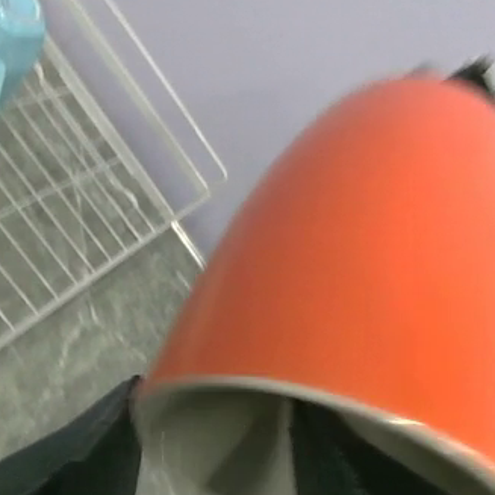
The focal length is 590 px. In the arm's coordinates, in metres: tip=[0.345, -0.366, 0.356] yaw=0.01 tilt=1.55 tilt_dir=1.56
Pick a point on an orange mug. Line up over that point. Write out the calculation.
Orange mug: pixel (376, 288)
Going straight down, the gripper lands at: (218, 396)
Error right in the image: about -0.002 m
Error up in the image: about 0.004 m
Image right, in the arm's axes = (cos(yaw), sin(yaw)) = (cos(0.01), sin(0.01)) = (1.000, 0.010)
Image up, in the arm's axes = (-sin(yaw), cos(yaw)) = (-0.010, 1.000)
Move = error right * image right + error up * image up = -0.002 * (1.000, 0.010) + 0.004 * (-0.010, 1.000) = (-0.002, 0.004) m
Target = tip + move = (0.345, -0.366) + (-0.002, 0.004) = (0.343, -0.362) m
Length of the move = sqrt((-0.002)^2 + 0.004^2) = 0.004 m
Lined up to begin with (within 0.02 m)? 0.004 < 0.02, so yes
